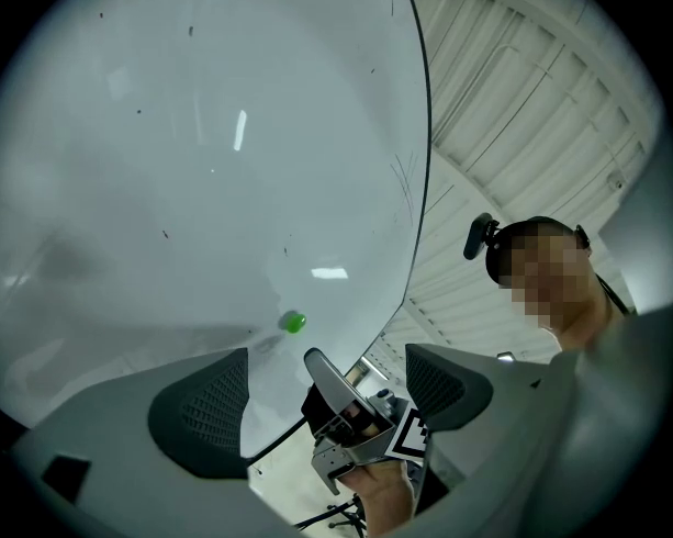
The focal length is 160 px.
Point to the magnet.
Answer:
(294, 323)

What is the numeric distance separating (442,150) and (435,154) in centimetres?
18.1

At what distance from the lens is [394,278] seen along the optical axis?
50.4 centimetres

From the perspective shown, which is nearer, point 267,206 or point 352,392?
point 267,206

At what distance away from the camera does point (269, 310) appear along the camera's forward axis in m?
0.174

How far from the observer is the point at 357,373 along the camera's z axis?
4703 mm

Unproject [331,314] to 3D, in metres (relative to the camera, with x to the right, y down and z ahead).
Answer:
(-0.009, 0.080, 0.283)

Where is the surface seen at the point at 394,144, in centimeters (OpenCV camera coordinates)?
(9.8, -20.9, 23.1)

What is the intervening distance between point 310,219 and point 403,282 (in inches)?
21.78

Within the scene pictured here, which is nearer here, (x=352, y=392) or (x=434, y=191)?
(x=352, y=392)

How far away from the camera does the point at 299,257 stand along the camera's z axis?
0.178m

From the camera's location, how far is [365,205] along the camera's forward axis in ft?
0.769

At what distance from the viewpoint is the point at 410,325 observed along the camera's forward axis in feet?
9.348

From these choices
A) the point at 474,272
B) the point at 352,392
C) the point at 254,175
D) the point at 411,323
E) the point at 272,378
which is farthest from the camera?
the point at 411,323

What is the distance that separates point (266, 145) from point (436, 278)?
2.318m

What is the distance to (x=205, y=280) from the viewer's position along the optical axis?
111 mm

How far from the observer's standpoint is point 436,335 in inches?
96.57

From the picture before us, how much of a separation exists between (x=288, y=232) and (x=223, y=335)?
0.403 ft
